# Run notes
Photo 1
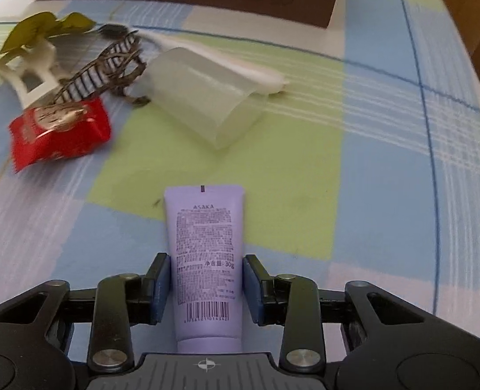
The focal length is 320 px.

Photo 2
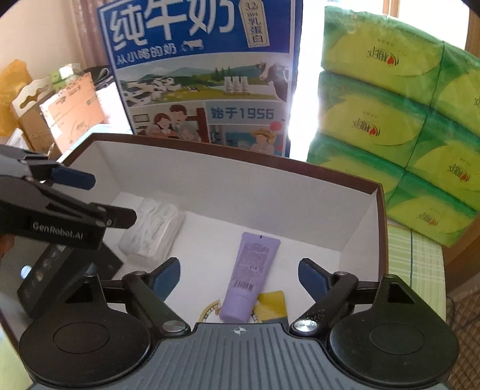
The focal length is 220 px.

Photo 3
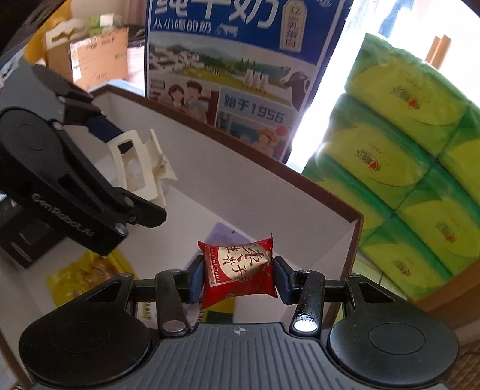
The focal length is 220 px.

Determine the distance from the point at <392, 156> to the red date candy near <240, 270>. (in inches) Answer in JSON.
{"answer_in": 8.0}
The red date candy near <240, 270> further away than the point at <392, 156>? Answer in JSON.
{"answer": false}
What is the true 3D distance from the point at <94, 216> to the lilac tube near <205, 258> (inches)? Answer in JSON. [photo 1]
{"answer_in": 3.3}
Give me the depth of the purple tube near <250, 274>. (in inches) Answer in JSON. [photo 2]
{"answer_in": 8.5}
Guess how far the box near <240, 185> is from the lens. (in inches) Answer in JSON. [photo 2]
{"answer_in": 8.7}
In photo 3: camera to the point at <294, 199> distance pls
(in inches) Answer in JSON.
{"answer_in": 7.6}
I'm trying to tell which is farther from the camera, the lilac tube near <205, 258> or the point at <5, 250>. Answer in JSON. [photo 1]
{"answer": "point at <5, 250>"}
